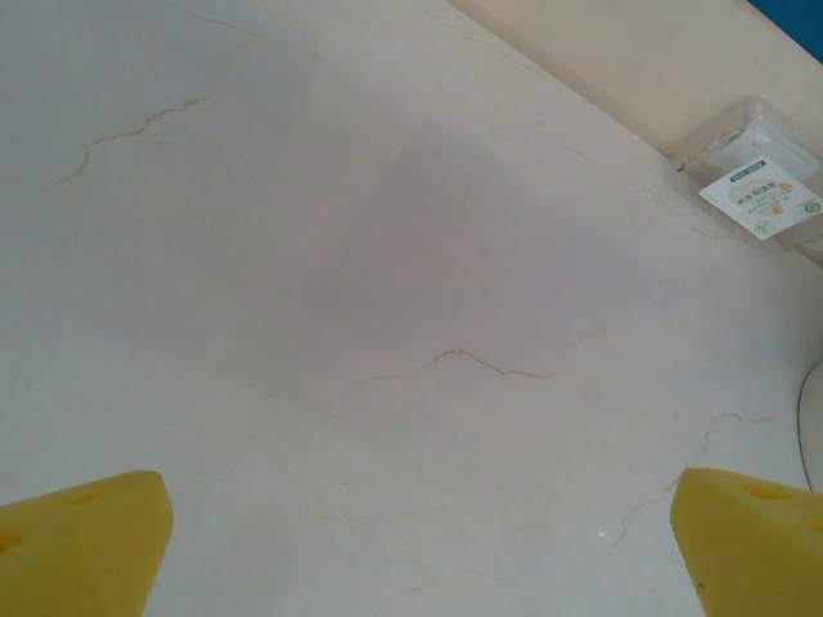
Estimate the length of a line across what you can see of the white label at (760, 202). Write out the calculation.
Physical size ≈ 6.1 cm
Edge pixels: (742, 226), (784, 171)
Size in the image = √((784 − 742)² + (226 − 171)²) = 69 px
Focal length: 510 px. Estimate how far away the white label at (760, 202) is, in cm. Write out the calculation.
Distance = focal length × physical size ÷ size in the image = 510 × 6.1 ÷ 69 = 45.1 cm
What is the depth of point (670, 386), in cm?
37.5
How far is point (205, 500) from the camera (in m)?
0.225
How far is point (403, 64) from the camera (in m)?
0.373
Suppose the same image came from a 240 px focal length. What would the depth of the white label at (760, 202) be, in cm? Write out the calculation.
Distance = focal length × physical size ÷ size in the image = 240 × 6.1 ÷ 69 = 21.2 cm
